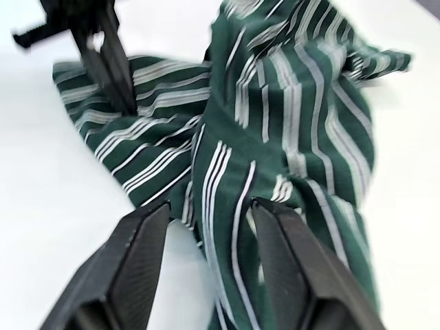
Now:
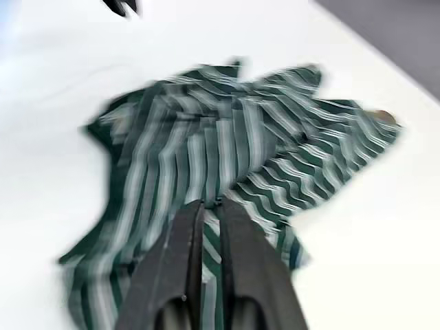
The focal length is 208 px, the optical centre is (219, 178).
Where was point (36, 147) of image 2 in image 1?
out of view
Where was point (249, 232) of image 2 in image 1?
on the gripper
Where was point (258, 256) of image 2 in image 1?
on the gripper
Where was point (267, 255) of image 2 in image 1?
on the gripper
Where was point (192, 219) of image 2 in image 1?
on the gripper
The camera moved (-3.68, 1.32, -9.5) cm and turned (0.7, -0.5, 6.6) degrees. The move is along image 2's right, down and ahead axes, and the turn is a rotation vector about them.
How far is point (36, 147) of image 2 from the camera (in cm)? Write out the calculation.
Same point in image 1: out of view, so can't triangulate
Depth ≈ 24.4 cm
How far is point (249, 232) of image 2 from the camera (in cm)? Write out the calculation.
Same point in image 1: it moves with the camera, so can't triangulate
Depth ≈ 6.8 cm
